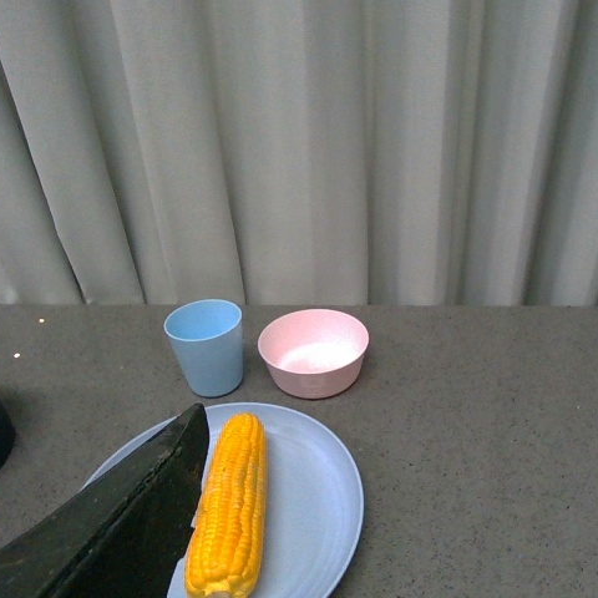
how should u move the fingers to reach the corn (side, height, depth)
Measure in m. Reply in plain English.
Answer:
That's 0.096 meters to the left, 0.227 meters down and 0.117 meters forward.
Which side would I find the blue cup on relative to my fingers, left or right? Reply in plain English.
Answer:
My answer: left.
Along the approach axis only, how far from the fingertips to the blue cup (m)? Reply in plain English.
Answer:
0.323 meters.
